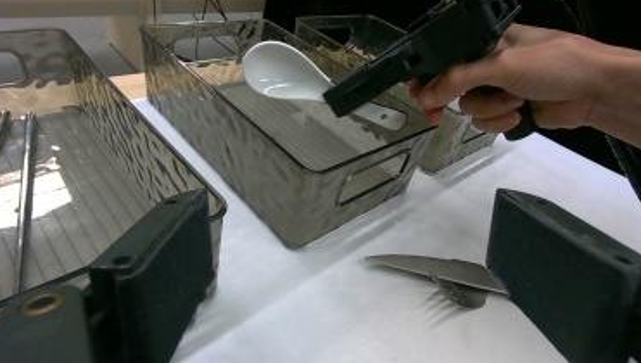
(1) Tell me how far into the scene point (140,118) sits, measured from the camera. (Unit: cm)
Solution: 24.5 cm
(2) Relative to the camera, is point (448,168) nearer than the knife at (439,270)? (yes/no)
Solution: no
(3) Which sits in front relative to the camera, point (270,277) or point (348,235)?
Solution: point (270,277)
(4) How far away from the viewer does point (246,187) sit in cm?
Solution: 30.0 cm
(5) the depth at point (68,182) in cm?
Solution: 28.5 cm
